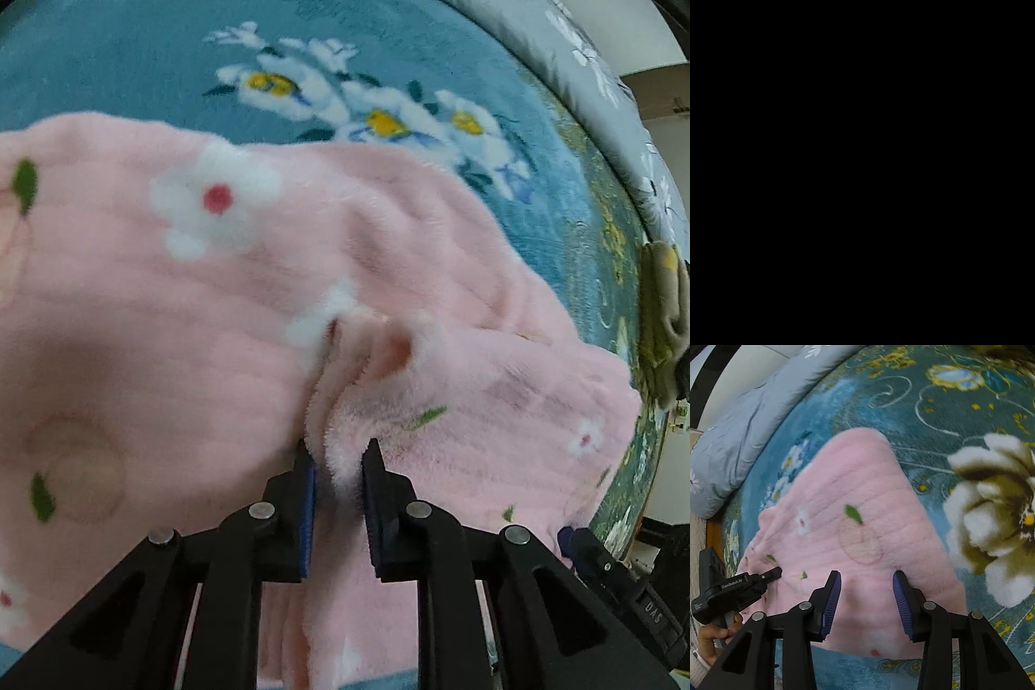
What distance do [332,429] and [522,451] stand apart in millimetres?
124

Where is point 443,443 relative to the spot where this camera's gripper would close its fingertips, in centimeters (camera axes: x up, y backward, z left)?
(-0.3, -1.0, -4.9)

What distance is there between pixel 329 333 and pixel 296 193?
5.4 centimetres

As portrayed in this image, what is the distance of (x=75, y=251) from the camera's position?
77 millimetres

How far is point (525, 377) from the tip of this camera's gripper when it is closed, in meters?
0.098

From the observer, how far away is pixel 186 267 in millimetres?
97

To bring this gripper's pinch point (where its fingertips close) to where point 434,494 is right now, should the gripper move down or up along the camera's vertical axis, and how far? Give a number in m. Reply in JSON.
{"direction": "down", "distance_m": 0.028}

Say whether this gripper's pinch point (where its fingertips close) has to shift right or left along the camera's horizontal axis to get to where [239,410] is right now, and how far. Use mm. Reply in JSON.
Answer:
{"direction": "left", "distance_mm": 33}

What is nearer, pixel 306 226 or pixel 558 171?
pixel 306 226

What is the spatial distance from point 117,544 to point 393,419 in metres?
0.121

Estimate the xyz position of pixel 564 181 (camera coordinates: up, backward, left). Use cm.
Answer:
(14.1, -20.3, -18.7)

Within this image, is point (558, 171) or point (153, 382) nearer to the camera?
point (153, 382)

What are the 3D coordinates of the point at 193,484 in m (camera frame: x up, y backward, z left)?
(-0.050, -0.099, 0.054)

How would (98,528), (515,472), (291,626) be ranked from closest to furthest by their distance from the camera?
(98,528) → (291,626) → (515,472)

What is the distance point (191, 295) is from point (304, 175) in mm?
61

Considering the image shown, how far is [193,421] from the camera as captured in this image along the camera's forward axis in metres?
0.099

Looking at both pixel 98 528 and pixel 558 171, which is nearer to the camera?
pixel 98 528

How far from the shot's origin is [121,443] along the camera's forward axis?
89 mm

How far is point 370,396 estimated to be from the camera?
0.111 metres

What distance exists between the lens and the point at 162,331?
0.308 feet

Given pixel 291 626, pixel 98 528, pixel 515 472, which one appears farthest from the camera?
pixel 515 472

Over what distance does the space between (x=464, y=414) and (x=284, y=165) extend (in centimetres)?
12.9

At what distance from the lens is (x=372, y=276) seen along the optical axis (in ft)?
0.414

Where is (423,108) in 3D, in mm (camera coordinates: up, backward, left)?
(128, -137, -43)

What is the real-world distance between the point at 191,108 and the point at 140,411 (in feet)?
0.379

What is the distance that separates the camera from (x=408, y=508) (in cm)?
7.7

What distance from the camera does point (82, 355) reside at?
0.269ft
